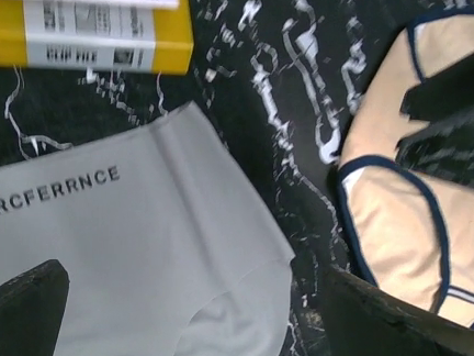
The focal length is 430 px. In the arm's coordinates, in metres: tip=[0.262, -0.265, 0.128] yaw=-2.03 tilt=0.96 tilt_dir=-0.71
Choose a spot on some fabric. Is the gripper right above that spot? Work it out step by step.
Fabric: pixel (173, 252)
Where the gripper would land: (129, 260)
Gap right in the picture ≈ 0.028 m
Gap up in the picture ≈ 0.006 m
Picture right, in the arm's axes = (cos(yaw), sin(yaw)) = (cos(-2.03), sin(-2.03)) = (-0.443, -0.896)
Picture up, in the arm's axes = (-sin(yaw), cos(yaw)) = (0.896, -0.443)
Move = gap right · picture right + gap up · picture up = 0.028 · (-0.443, -0.896) + 0.006 · (0.896, -0.443) = (-0.007, -0.028) m
Goal = tip + move = (0.262, -0.265) + (-0.007, -0.028) = (0.255, -0.293) m
Length of the move = √((-0.007)² + (-0.028)²) = 0.029 m
Lined up (within 0.02 m)? 0.029 ≥ 0.02, so no
